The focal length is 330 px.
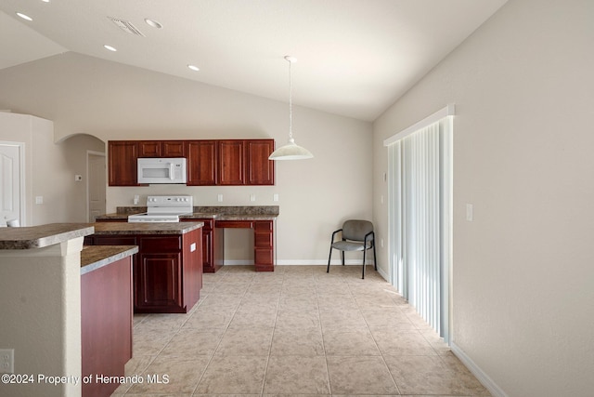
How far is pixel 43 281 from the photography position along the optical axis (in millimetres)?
1510

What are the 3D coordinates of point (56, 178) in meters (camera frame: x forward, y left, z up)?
(5.64, 4.09, 0.35)

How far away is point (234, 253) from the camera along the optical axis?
5.48 m

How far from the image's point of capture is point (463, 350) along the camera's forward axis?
7.80 ft

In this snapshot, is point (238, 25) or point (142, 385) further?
point (238, 25)

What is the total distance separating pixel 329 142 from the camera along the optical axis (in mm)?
5426

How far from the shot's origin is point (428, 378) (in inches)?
85.5

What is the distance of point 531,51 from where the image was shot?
164 centimetres

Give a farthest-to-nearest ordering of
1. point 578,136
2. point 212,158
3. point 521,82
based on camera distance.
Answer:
point 212,158 > point 521,82 > point 578,136

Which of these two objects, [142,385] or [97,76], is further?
[97,76]

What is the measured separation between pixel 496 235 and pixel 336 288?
8.15 ft

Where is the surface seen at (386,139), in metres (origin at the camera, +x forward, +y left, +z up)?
(4.28, -1.15, 0.75)

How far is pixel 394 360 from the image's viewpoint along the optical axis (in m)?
2.41

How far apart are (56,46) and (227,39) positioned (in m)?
3.66

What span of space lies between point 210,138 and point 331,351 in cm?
397

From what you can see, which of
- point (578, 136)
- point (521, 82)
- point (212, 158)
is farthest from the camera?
point (212, 158)

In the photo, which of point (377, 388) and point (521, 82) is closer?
point (521, 82)

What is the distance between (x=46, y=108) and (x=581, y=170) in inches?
269

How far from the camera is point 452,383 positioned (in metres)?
2.12

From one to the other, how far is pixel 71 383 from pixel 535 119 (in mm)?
2552

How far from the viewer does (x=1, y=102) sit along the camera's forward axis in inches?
215

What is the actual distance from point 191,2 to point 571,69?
261cm

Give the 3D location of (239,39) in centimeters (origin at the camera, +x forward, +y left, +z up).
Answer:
(319, 55, 153)
